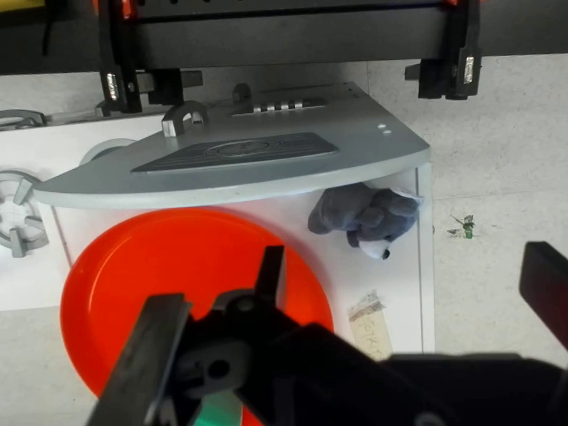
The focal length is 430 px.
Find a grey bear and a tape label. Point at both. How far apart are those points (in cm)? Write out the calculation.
Grey bear: pixel (363, 216), depth: about 24.8 cm
Tape label: pixel (370, 331), depth: about 31.2 cm
Offset across the image: about 8.4 cm
Depth offset = 31.2 - 24.8 = 6.4 cm
Straight-line distance = sqrt(offset across the image^2 + depth offset^2) = sqrt(8.4^2 + 6.4^2) = 10.6 cm
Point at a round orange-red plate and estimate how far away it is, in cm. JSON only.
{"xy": [185, 255], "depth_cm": 28.9}
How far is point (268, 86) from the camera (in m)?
1.023
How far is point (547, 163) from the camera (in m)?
1.095
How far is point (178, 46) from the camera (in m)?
0.354
